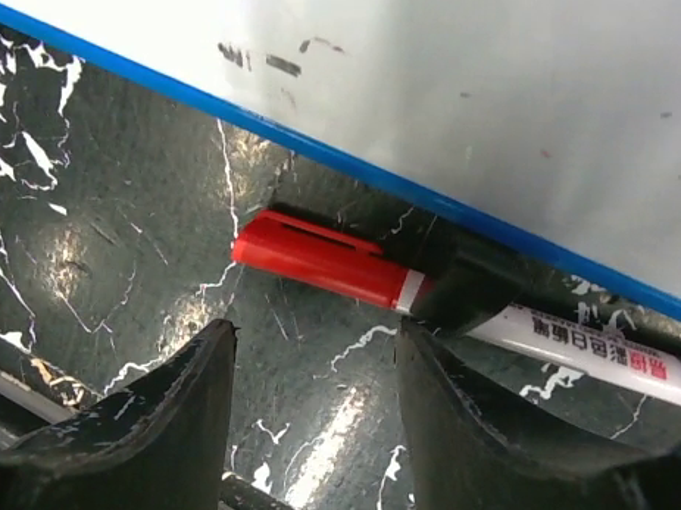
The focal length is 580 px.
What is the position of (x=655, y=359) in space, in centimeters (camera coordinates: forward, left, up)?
(12.8, -6.9, -2.3)

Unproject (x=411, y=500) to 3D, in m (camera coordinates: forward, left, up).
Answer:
(0.175, -0.022, -0.075)

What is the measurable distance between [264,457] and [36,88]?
0.130 metres

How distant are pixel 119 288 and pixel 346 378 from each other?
0.075m

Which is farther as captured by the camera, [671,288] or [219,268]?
[219,268]

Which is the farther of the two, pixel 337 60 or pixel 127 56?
pixel 127 56

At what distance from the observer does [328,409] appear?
17.0 centimetres

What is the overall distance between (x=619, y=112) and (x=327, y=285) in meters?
0.080

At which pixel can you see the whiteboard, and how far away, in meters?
(468,36), 0.075 meters

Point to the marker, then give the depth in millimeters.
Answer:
(334, 268), 137 millimeters

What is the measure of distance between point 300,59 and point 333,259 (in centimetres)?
5.6

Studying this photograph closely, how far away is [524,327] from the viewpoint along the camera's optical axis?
0.131 meters

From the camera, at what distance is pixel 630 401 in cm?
14.2

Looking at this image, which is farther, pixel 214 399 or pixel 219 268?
pixel 219 268

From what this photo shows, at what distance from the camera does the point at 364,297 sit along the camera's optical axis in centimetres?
13.9

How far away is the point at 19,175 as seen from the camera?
0.552ft

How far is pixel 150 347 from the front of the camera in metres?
0.181

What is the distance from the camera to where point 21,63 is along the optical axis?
0.500 ft

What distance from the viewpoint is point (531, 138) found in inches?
3.34
